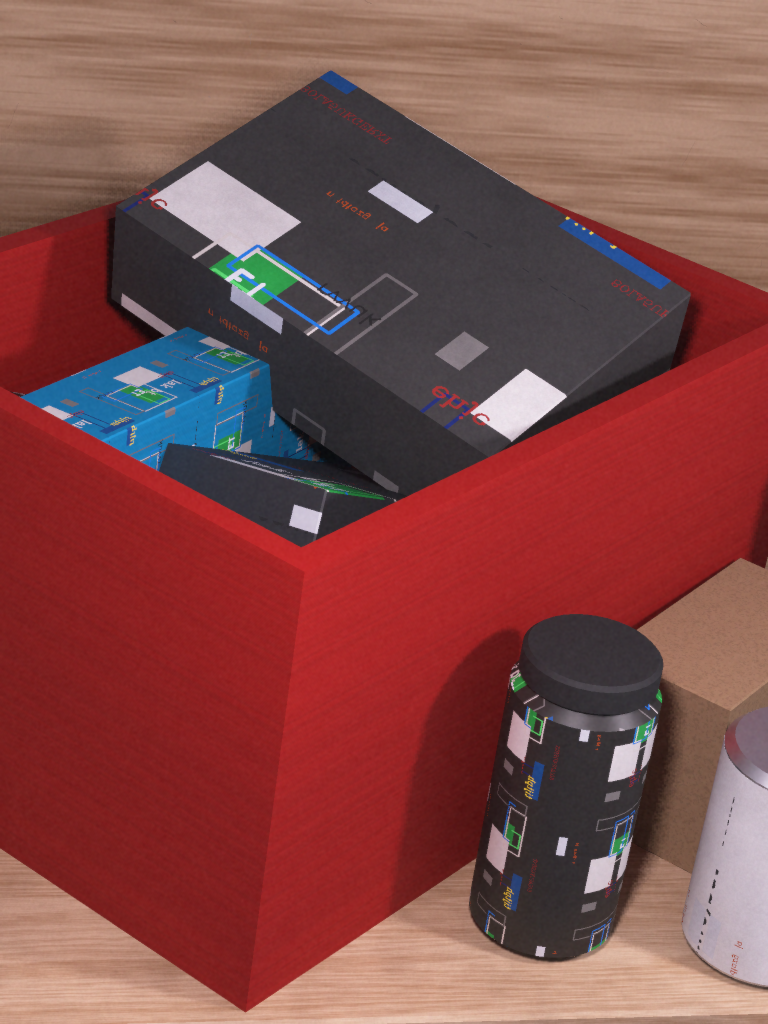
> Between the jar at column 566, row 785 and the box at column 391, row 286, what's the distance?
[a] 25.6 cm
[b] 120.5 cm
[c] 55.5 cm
a
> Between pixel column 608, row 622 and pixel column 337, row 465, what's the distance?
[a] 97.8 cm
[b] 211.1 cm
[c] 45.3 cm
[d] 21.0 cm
d
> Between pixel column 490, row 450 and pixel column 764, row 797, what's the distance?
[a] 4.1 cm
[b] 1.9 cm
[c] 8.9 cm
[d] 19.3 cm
d
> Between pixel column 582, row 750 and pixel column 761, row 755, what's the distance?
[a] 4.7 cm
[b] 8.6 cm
b
